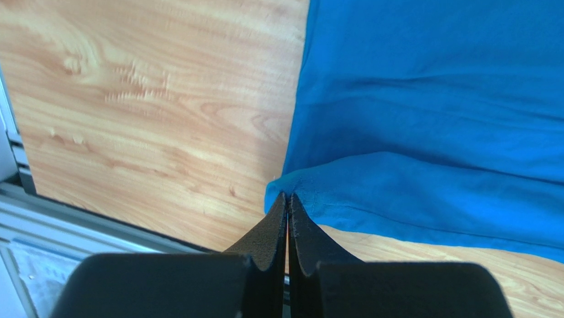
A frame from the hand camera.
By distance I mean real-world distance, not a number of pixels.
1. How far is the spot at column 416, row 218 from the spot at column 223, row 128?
0.174 metres
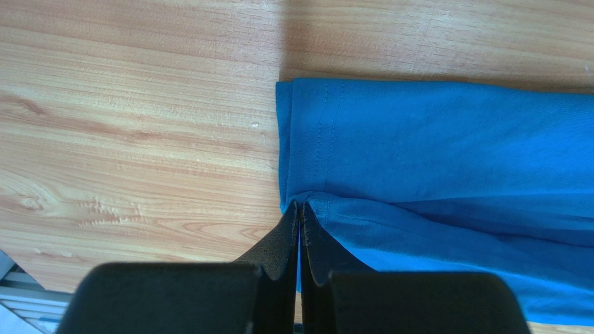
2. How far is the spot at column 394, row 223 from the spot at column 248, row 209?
0.093 metres
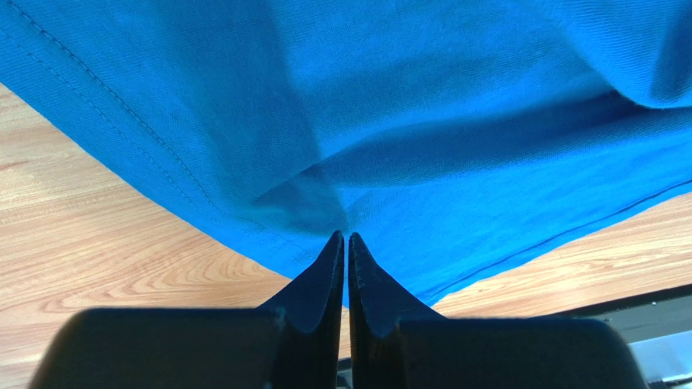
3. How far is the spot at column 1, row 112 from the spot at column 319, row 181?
0.089 metres
